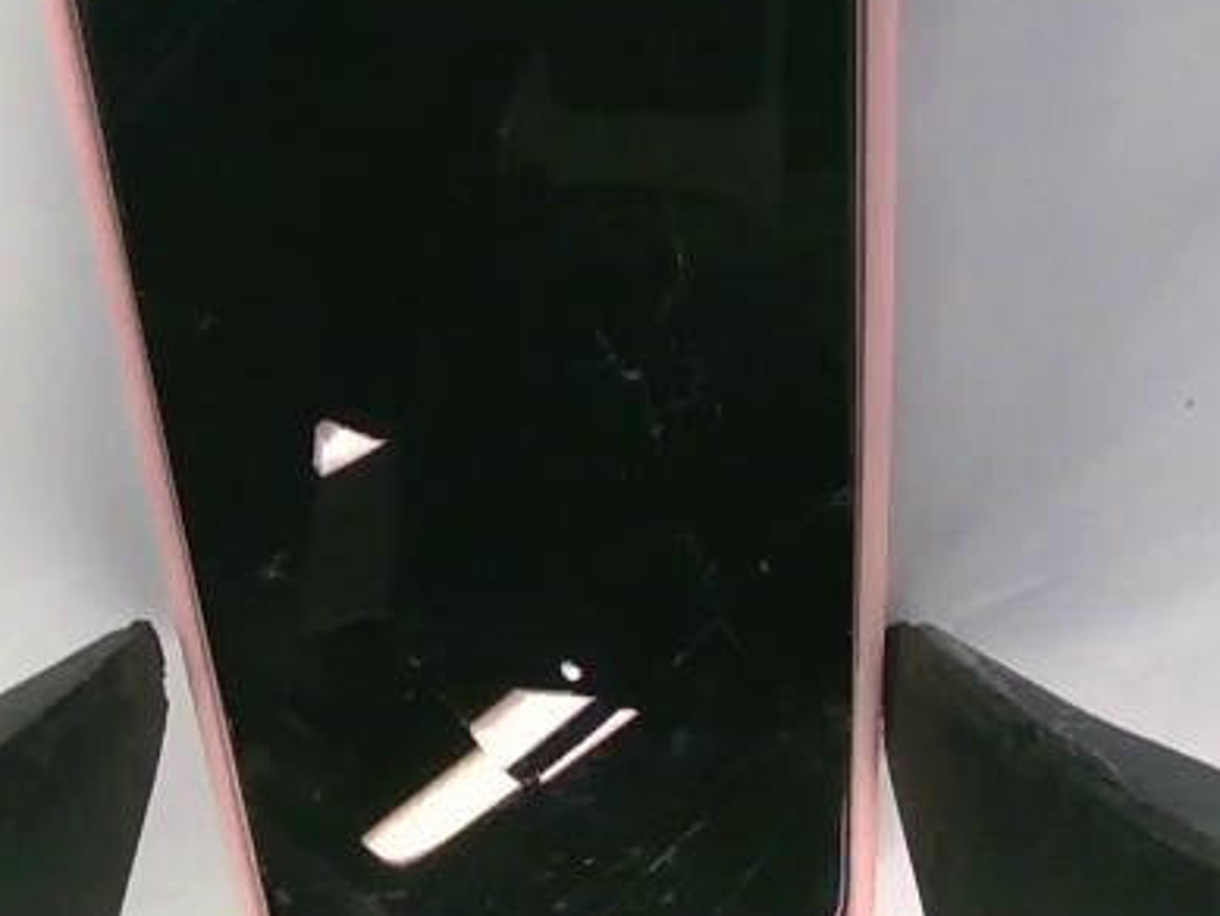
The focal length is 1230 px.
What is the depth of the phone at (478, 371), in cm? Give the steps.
Actual size ≈ 8.1 cm
Edges: (139, 371), (889, 371)
Size in pixels = 889 - 139 = 750 px
Distance = focal length * actual size / size in pixels = 1230 * 8.1 / 750 = 13.3 cm
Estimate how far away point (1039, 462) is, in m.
0.142
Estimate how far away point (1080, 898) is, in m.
0.096
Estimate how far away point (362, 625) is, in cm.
14.4
